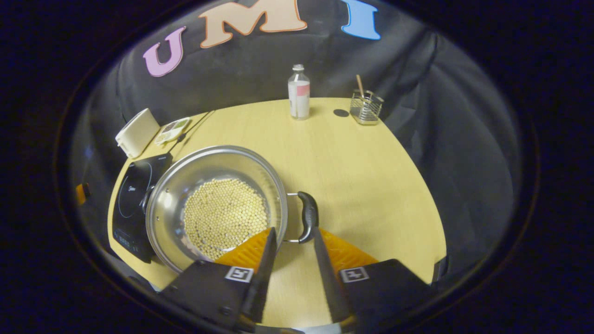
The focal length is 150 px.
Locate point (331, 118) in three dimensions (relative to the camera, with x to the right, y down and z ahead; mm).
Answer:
(107, -192, 443)

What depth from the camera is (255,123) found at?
1.434 ft

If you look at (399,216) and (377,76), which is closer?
(399,216)

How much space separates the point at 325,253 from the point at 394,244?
20.7 cm

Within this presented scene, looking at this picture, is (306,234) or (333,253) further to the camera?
(306,234)

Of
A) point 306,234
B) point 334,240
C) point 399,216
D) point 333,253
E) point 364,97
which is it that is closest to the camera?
point 333,253

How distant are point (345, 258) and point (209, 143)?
0.46m

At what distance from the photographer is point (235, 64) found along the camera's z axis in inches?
14.41

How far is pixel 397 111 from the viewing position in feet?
1.79

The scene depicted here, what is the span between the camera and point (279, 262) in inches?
7.82

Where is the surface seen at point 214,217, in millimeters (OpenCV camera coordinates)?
(-163, 103, 242)

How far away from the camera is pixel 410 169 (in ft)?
1.00

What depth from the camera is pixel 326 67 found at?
41.7 centimetres

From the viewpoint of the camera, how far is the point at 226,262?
7.4 cm

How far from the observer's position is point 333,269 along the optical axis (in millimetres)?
71

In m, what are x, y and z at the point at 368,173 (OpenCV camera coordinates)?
(0.156, 0.006, 0.303)

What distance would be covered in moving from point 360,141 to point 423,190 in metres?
0.23

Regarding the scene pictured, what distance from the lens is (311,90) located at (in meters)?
0.51

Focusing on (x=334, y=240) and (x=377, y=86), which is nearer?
(x=334, y=240)

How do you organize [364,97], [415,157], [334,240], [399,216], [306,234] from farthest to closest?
1. [415,157]
2. [364,97]
3. [399,216]
4. [306,234]
5. [334,240]

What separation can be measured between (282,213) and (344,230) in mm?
119

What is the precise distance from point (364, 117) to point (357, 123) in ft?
0.14

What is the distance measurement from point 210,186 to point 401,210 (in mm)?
409
